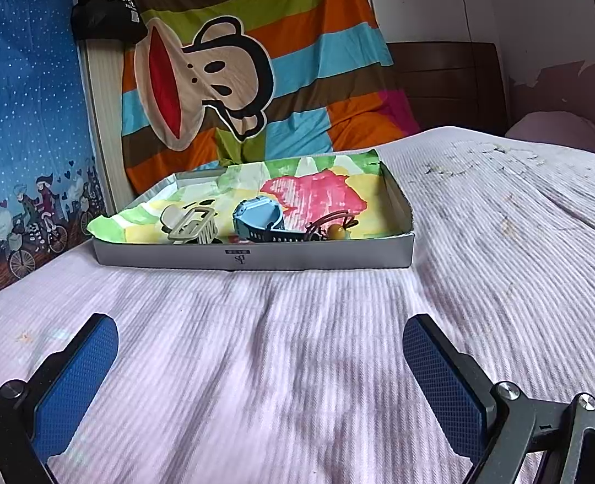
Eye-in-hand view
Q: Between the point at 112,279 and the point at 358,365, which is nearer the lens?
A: The point at 358,365
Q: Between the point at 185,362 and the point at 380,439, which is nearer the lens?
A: The point at 380,439
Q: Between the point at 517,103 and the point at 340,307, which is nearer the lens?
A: The point at 340,307
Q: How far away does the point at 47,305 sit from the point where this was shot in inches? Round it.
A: About 10in
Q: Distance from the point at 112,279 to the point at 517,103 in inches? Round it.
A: About 73in
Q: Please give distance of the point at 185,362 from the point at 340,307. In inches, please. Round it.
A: About 5in
